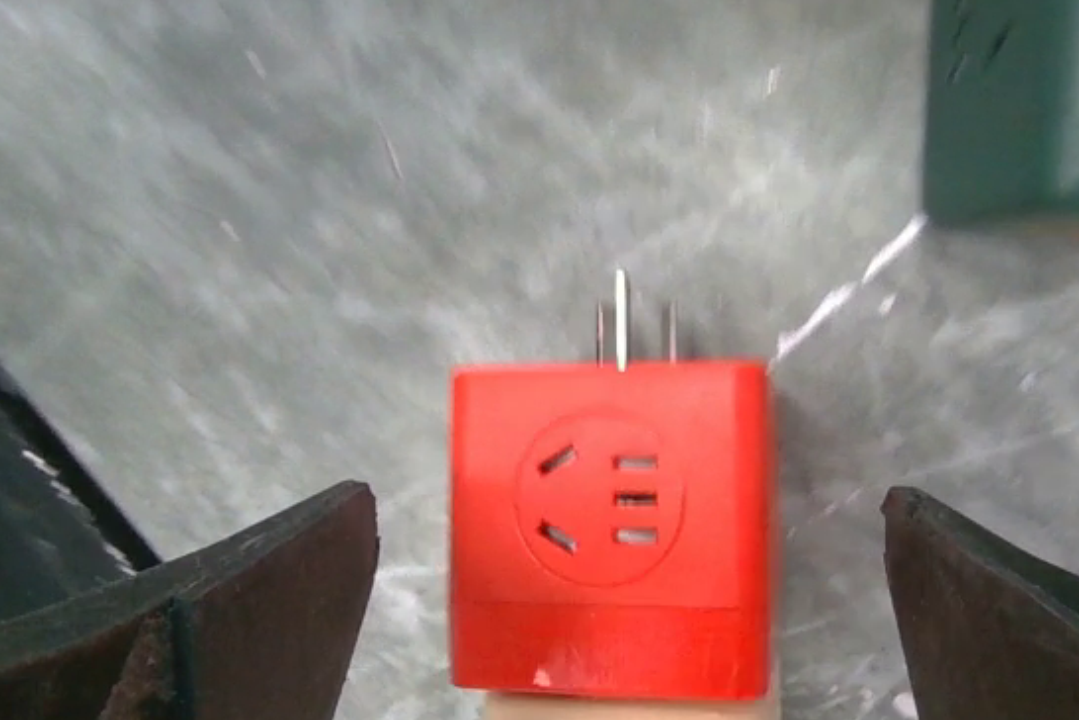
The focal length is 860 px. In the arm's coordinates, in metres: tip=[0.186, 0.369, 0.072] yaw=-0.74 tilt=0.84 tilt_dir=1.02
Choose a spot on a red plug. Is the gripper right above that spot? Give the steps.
Red plug: pixel (611, 453)
Going straight down, the gripper lands at: (629, 501)
Offset right in the picture ≈ -0.003 m
Offset up in the picture ≈ 0.008 m
Picture right, in the arm's axes = (cos(yaw), sin(yaw)) = (cos(-0.74), sin(-0.74)) = (0.738, -0.674)
Picture up, in the arm's axes = (-sin(yaw), cos(yaw)) = (0.674, 0.738)
Move = offset right × picture right + offset up × picture up = -0.003 × (0.738, -0.674) + 0.008 × (0.674, 0.738) = (0.003, 0.008) m
New position = tip + move = (0.186, 0.369) + (0.003, 0.008) = (0.189, 0.377) m
Distance to move = √(0.003² + 0.008²) = 0.009 m
Lined up (within 0.02 m)? 0.009 < 0.02, so yes
